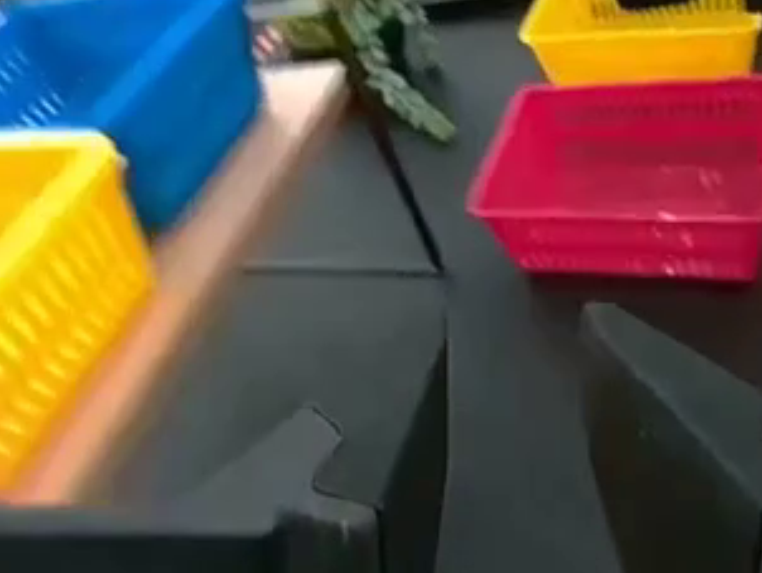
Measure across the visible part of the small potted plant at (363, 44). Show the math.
Physical size ~ 9.5 cm
Edge pixels: (311, 57), (429, 28)
Apparent size = sqrt((429 - 311)**2 + (57 - 28)**2) = 122 px
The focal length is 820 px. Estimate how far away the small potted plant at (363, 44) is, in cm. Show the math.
Distance from the camera = focal length * physical size / apparent size = 820 * 9.5 / 122 = 63.9 cm
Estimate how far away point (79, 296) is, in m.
0.271
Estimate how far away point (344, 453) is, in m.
0.065
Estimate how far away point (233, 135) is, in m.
0.370
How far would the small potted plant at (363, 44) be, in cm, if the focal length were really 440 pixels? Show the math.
Distance from the camera = focal length * physical size / apparent size = 440 * 9.5 / 122 = 34.3 cm
